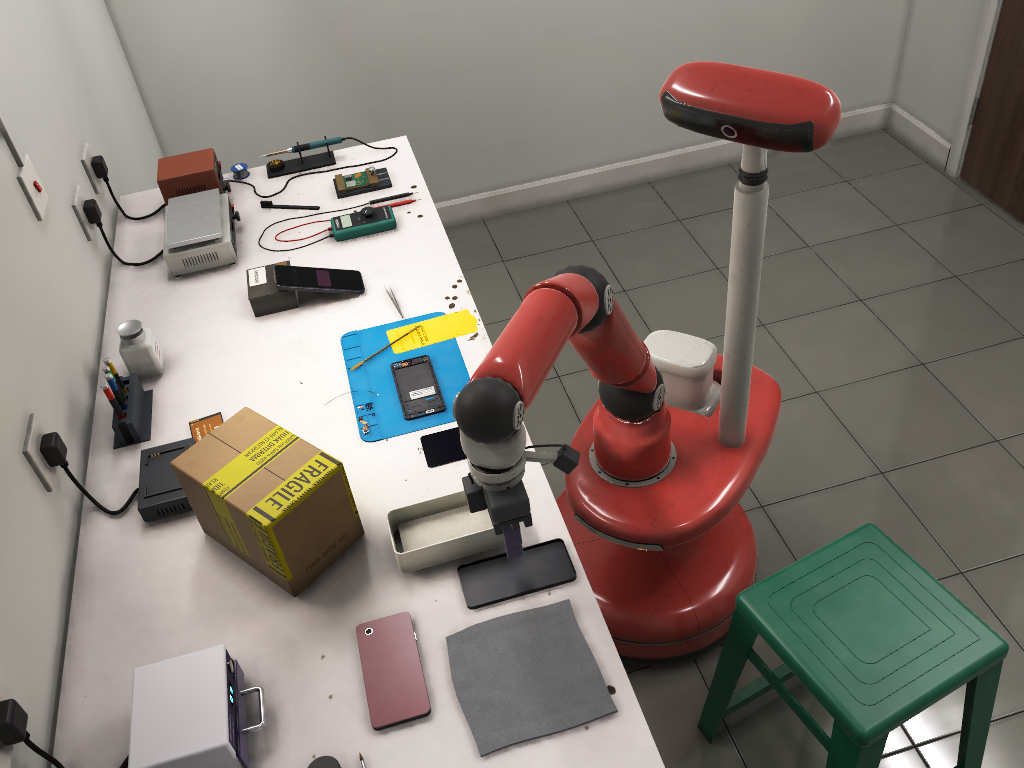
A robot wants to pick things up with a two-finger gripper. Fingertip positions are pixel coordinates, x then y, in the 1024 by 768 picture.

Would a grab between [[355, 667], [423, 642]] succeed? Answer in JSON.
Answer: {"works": true}

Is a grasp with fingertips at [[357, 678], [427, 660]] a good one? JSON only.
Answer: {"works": true}

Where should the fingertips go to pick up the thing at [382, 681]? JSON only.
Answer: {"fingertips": [[356, 678], [427, 658]]}

